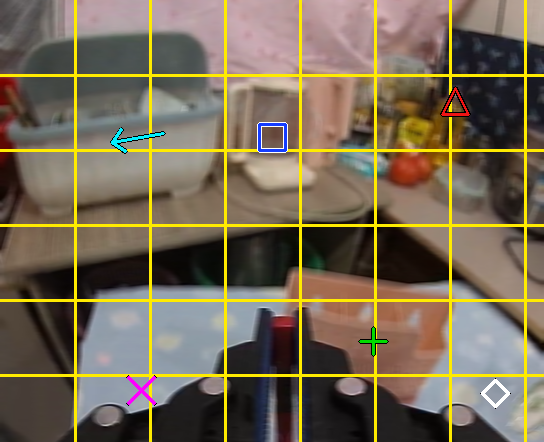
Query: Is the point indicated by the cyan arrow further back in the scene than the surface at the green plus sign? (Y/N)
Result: Y
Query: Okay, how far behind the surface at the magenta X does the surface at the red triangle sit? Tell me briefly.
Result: Just about 52.0 centimeters.
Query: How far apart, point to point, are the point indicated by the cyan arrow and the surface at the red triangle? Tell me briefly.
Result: Approximately 91.2 centimeters.
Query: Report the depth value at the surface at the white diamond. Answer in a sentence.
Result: I'd say 37.9 centimeters.
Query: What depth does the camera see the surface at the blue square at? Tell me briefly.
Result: Depth: 75.4 centimeters.
